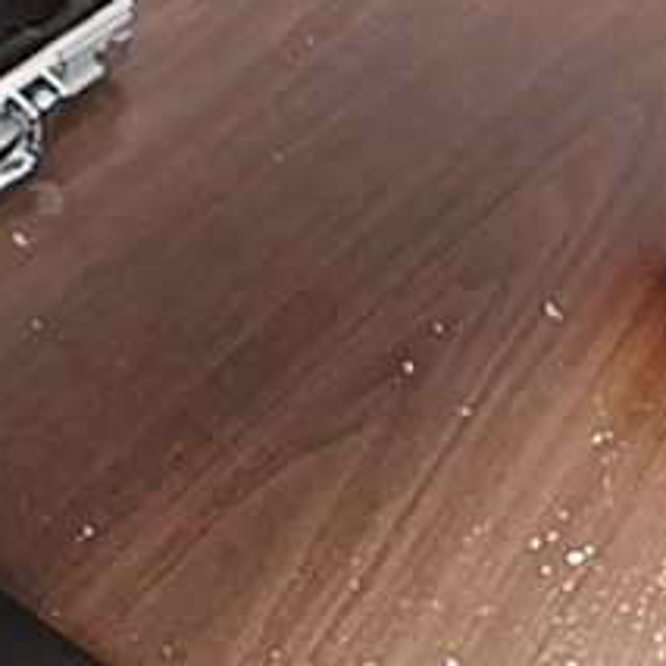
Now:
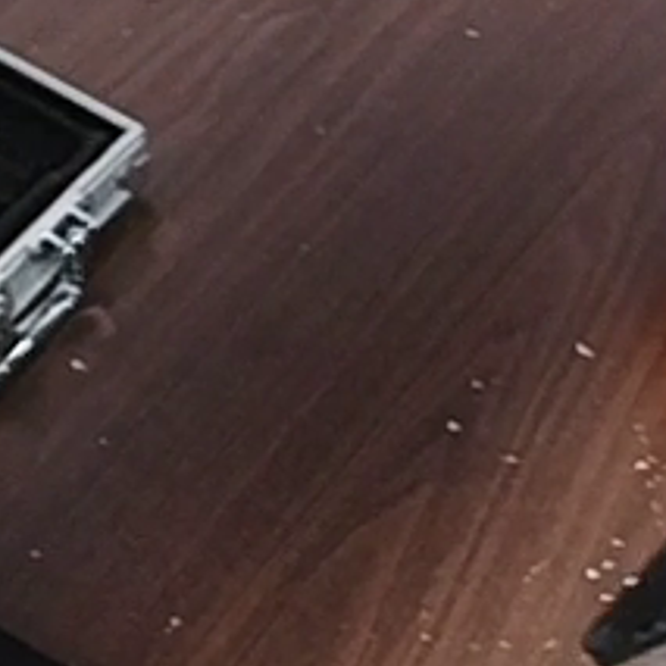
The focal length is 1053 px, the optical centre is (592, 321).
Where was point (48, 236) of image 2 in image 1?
[14, 95]
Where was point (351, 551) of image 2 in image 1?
[287, 483]
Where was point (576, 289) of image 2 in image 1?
[552, 247]
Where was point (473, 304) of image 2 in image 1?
[445, 245]
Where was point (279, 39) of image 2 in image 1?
out of view
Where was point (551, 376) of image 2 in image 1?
[516, 332]
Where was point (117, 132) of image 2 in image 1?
[103, 1]
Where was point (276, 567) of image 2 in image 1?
[205, 488]
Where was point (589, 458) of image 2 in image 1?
[545, 422]
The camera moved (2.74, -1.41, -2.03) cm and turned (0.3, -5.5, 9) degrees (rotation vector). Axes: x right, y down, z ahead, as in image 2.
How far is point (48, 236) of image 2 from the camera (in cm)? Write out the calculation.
Match in image 1: (14, 95)
Lens distortion: too large to triangulate
Estimated depth ≈ 36.1 cm
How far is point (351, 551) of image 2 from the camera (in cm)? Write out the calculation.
Match in image 1: (287, 483)
Lens distortion: too large to triangulate
Estimated depth ≈ 36.4 cm
